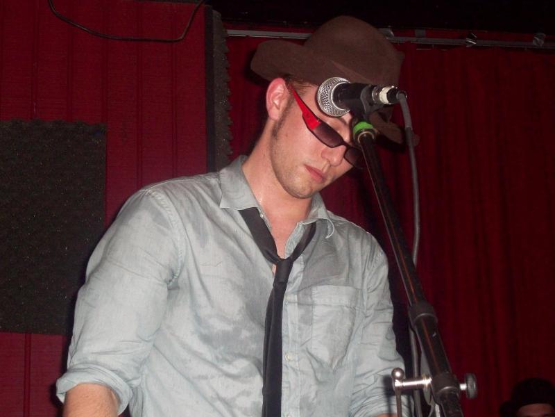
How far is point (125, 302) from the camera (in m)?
1.780
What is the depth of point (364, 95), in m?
1.499
